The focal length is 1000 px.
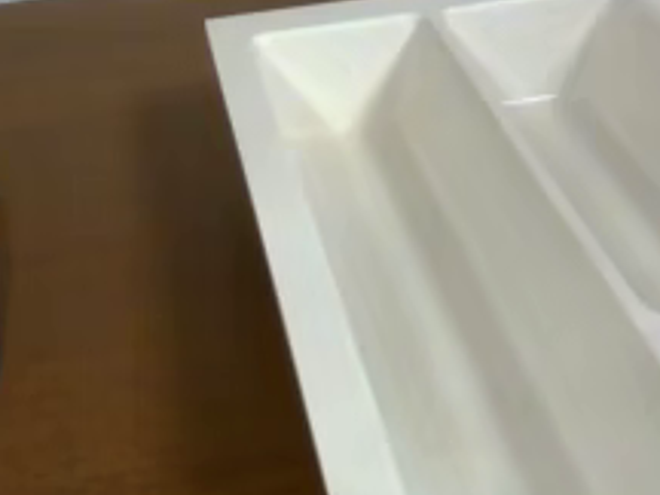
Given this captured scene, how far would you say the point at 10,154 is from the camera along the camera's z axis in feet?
1.452

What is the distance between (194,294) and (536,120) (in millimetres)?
179

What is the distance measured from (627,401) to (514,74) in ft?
0.687

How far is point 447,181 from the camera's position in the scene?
40.2 cm

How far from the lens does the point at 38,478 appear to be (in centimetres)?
29.3

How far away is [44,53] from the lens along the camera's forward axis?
0.520 meters

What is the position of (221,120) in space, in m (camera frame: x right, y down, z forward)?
(-0.051, -0.058, 0.460)

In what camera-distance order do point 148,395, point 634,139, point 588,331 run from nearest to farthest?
point 588,331
point 148,395
point 634,139

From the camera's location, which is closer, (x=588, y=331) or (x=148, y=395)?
(x=588, y=331)

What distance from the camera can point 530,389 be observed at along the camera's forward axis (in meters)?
0.324

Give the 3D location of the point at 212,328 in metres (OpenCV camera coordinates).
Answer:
(-0.042, 0.029, 0.349)

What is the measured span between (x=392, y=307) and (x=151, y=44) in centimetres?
24.0

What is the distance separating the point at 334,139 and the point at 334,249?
0.247 feet

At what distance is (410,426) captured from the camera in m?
0.315

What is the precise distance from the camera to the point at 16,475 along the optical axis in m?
0.294

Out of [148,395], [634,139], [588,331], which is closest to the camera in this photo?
[588,331]

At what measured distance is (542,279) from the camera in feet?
1.061

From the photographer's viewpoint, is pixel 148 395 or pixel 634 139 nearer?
pixel 148 395

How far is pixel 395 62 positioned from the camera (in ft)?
1.428

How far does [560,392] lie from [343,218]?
124 millimetres

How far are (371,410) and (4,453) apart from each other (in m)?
0.128

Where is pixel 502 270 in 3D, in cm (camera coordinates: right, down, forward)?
(5.7, 0.8, 35.3)
